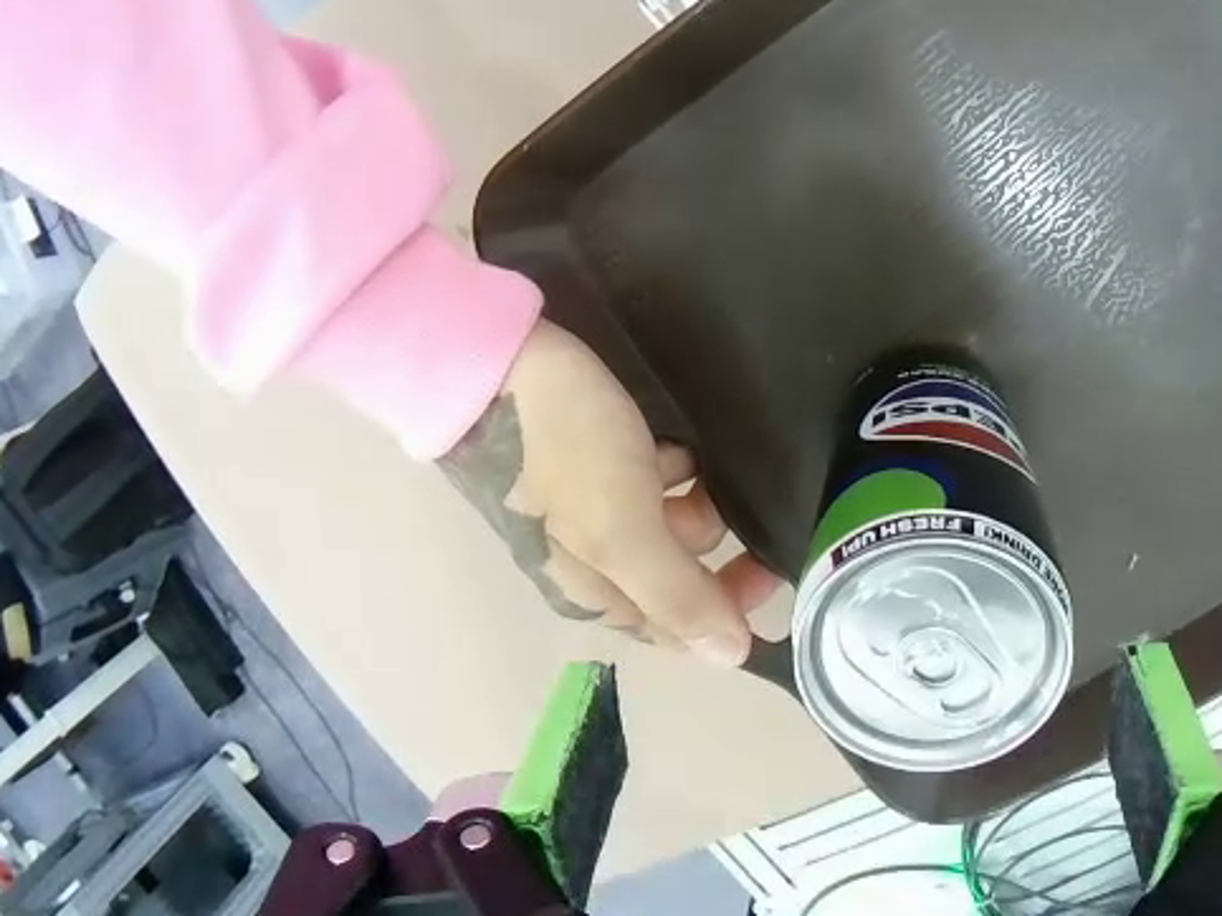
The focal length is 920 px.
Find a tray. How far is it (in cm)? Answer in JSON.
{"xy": [1139, 102], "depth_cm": 25.6}
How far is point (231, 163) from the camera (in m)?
0.21
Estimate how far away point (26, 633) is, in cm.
137.4
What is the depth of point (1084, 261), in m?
0.27
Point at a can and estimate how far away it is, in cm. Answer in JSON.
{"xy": [932, 603], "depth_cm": 17.3}
